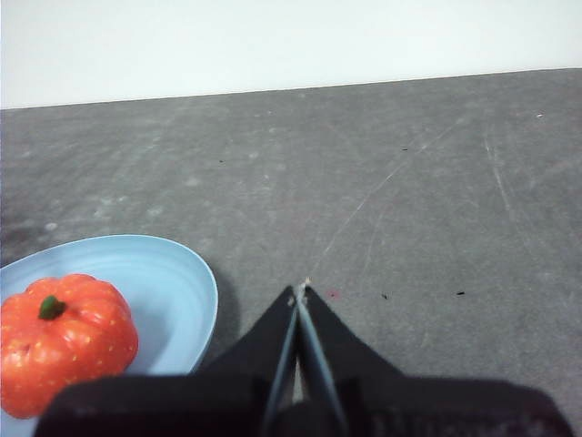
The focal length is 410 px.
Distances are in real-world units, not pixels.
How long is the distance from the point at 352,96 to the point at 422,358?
512 millimetres

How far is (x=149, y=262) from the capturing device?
0.333 meters

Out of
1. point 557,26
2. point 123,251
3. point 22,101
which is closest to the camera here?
point 123,251

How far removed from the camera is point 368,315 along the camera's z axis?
0.281 m

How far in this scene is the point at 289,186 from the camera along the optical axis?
44.0 centimetres

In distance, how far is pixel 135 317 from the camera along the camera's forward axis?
29.5 centimetres

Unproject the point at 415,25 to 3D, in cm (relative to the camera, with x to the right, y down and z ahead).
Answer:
(19.1, -31.6, 67.6)

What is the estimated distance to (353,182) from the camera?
0.434 meters

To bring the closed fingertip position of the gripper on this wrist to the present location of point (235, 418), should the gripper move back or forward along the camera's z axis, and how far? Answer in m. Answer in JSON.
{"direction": "back", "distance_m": 0.081}

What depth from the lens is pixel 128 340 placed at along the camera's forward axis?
23.5 centimetres

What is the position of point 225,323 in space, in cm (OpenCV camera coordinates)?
(-5.1, 7.4, 28.6)

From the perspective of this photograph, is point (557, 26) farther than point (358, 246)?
Yes

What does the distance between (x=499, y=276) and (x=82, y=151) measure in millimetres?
536

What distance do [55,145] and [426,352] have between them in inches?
22.91

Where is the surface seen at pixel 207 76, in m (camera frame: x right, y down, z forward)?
(-0.163, -0.254, 0.738)

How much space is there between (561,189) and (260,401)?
413 mm

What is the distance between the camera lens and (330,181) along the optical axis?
0.440 meters

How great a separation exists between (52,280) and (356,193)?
273mm

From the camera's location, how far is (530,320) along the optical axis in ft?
0.872

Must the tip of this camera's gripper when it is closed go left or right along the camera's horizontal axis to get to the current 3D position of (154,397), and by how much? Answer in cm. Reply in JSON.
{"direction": "left", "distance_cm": 1.9}

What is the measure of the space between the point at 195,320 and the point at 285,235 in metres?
0.115

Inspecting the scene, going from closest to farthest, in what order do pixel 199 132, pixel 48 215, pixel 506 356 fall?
pixel 506 356, pixel 48 215, pixel 199 132

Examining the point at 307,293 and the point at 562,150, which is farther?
the point at 562,150

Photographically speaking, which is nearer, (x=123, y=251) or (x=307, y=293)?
(x=307, y=293)

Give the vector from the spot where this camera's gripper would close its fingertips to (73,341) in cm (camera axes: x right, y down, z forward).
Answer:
(-11.4, 3.7, 7.4)

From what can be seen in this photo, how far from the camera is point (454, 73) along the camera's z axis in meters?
0.718

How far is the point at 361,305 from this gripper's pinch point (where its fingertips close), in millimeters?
165
